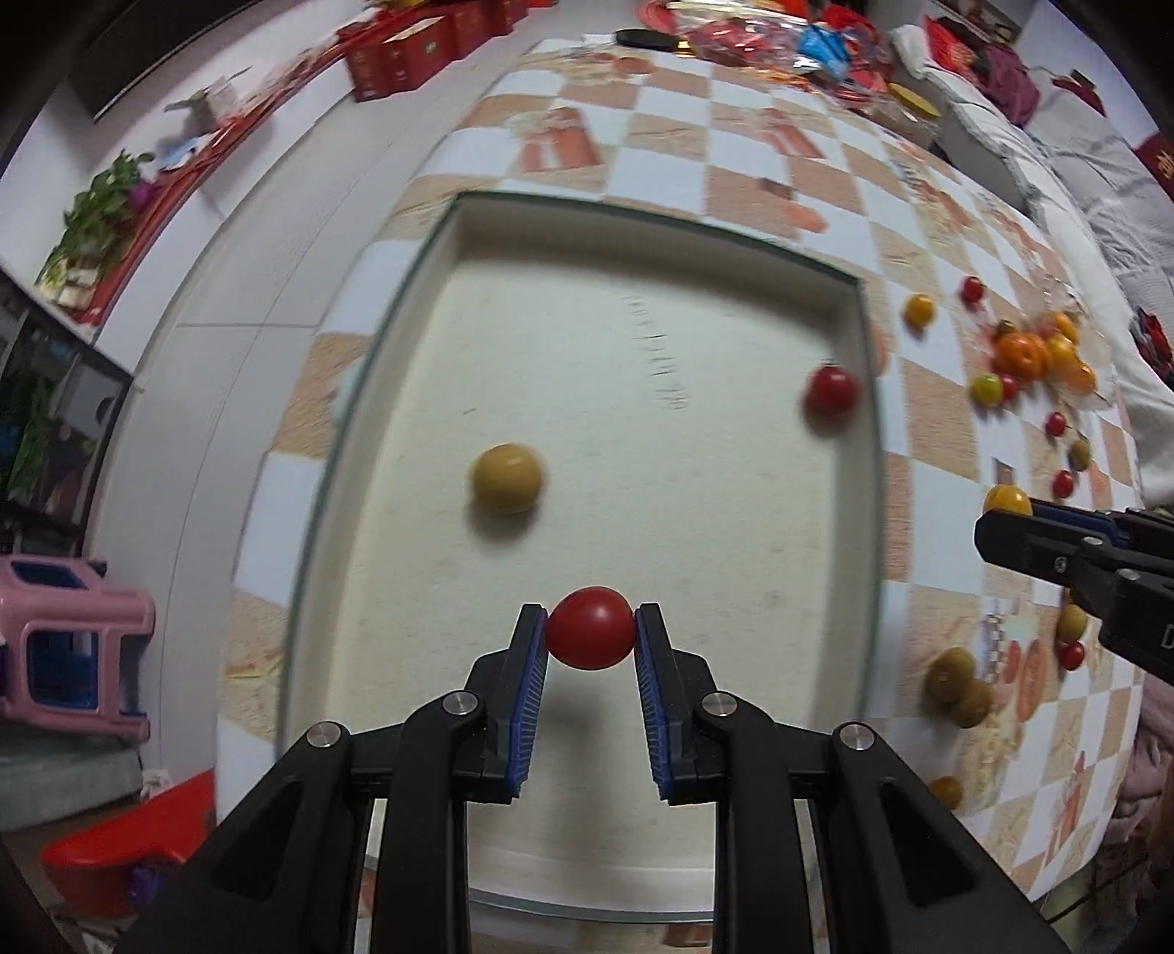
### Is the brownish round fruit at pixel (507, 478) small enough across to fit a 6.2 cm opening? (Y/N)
Y.

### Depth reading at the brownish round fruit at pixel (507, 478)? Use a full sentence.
The range from the camera to the brownish round fruit at pixel (507, 478) is 15.4 cm.

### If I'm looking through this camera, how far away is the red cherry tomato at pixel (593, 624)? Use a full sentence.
The distance from the camera to the red cherry tomato at pixel (593, 624) comes out to 11.0 cm.

